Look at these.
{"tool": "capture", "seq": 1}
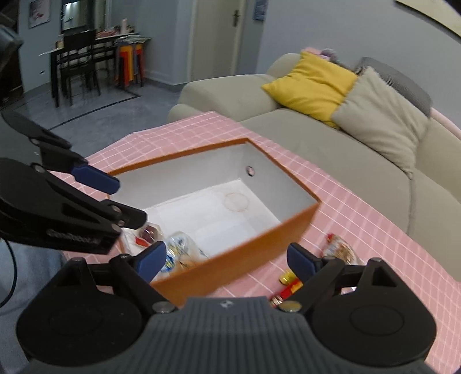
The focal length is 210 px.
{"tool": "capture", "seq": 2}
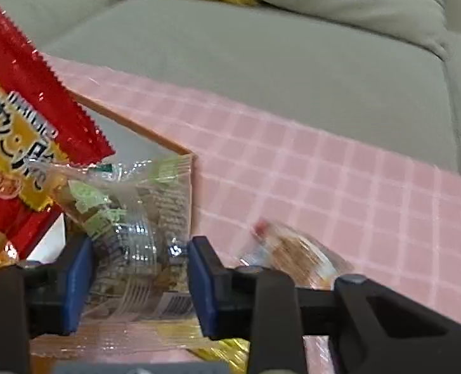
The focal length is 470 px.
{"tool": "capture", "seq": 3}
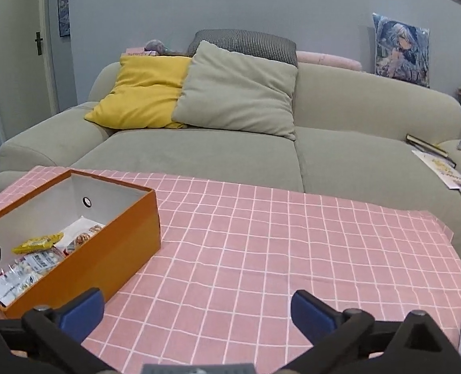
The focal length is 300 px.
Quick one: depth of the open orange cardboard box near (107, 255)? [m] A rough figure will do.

0.4m

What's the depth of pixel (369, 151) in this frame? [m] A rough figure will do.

1.0m

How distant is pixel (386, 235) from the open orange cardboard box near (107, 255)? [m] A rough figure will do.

0.5m

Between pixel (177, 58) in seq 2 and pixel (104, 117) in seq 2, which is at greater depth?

pixel (177, 58) in seq 2

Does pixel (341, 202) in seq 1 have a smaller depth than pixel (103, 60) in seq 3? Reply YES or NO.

YES

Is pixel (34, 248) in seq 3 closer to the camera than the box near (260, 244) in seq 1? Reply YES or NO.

NO

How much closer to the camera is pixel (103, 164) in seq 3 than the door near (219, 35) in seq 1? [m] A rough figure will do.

1.3m

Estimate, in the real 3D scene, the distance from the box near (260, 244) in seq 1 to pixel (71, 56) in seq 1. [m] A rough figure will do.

3.2m

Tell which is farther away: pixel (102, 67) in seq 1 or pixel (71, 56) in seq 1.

pixel (102, 67) in seq 1

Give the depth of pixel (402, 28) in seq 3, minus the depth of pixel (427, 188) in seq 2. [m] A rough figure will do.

0.6m

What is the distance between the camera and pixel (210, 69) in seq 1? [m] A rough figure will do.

2.4m

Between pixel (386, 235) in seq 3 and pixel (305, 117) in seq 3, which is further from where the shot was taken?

pixel (305, 117) in seq 3

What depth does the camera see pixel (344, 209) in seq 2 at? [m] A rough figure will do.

0.5m

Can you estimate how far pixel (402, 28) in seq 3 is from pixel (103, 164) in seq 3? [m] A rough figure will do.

1.4m

